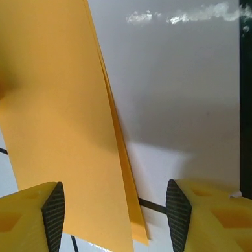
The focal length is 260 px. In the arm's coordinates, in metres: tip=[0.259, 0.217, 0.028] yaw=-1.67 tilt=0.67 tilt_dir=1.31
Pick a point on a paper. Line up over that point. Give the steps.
Paper: pixel (39, 70)
Where the gripper would land: (142, 169)
Offset right in the image ≈ -0.058 m
Offset up in the image ≈ 0.034 m
Image right, in the arm's axes = (cos(yaw), sin(yaw)) = (cos(-1.67), sin(-1.67)) = (-0.099, -0.995)
Image up, in the arm's axes = (-sin(yaw), cos(yaw)) = (0.995, -0.099)
Move = offset right × image right + offset up × image up = -0.058 × (-0.099, -0.995) + 0.034 × (0.995, -0.099) = (0.040, 0.054) m
Target = tip + move = (0.259, 0.217) + (0.040, 0.054) = (0.299, 0.271) m
Length of the move = √(0.040² + 0.054²) = 0.067 m
Already lined up (within 0.02 m)? 0.067 ≥ 0.02, so no
